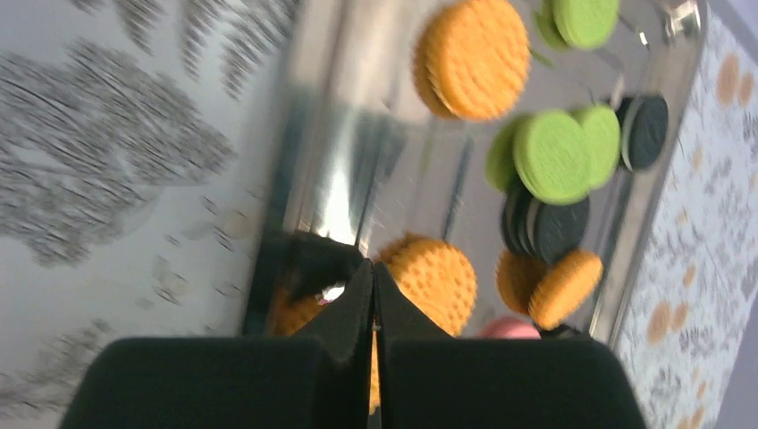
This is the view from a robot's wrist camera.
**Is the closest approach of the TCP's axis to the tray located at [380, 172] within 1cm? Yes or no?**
No.

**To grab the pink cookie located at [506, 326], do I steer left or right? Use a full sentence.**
Measured against the claw, the pink cookie located at [506, 326] lies right.

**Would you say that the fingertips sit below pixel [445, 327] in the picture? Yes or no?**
No.

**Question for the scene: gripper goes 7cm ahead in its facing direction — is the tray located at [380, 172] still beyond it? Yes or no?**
No.

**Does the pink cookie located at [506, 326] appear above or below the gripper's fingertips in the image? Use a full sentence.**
In the image, the pink cookie located at [506, 326] is below the gripper's fingertips.

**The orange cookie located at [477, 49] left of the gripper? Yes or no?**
No.

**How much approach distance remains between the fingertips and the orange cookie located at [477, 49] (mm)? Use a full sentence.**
The fingertips would draw level with the orange cookie located at [477, 49] after a forward move of 66mm.

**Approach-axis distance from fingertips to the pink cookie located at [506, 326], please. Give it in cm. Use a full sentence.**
Along the tool axis, the pink cookie located at [506, 326] sits beyond the tool tip by 0.7cm.

